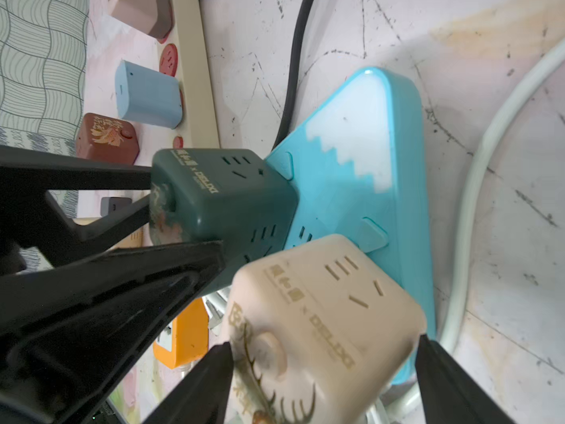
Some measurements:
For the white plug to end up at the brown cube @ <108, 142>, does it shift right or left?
left
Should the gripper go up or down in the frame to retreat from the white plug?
down
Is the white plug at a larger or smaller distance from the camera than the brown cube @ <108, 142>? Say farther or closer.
closer
